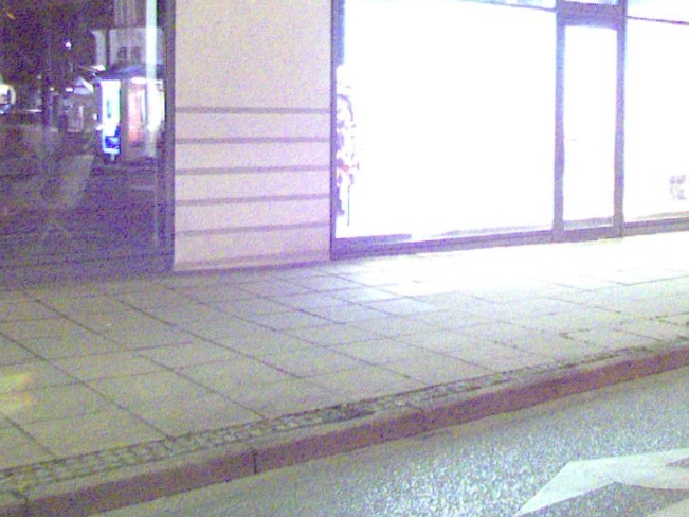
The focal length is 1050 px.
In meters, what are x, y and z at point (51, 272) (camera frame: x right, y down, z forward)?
(-2.24, 0.09, 8.22)

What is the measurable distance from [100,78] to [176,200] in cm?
378

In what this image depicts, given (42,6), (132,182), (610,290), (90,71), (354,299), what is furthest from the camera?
(42,6)

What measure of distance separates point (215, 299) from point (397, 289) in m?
1.48

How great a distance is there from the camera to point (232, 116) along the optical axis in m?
8.99

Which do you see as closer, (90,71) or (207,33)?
(207,33)

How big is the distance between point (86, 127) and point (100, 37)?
1520mm

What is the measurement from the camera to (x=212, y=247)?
904 centimetres

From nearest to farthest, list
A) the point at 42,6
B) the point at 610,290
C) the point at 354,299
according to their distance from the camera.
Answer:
the point at 354,299 < the point at 610,290 < the point at 42,6

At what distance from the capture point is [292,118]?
30.7 ft

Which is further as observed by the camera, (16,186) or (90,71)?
(90,71)

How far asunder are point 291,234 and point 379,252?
103cm

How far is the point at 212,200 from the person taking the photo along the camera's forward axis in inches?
354

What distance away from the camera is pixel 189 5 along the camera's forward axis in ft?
28.4

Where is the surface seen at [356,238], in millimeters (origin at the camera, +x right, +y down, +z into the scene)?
(108, -182, 9945)

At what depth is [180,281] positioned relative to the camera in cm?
835

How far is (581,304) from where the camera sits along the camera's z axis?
25.8 ft

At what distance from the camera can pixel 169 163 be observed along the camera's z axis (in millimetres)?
8686

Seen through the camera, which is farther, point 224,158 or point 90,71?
point 90,71

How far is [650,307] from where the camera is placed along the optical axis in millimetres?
7778

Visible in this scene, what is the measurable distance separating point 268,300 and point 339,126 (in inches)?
100

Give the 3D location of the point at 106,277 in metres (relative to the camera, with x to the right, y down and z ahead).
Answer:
(-1.85, 0.12, 8.31)

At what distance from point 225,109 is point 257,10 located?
89 centimetres
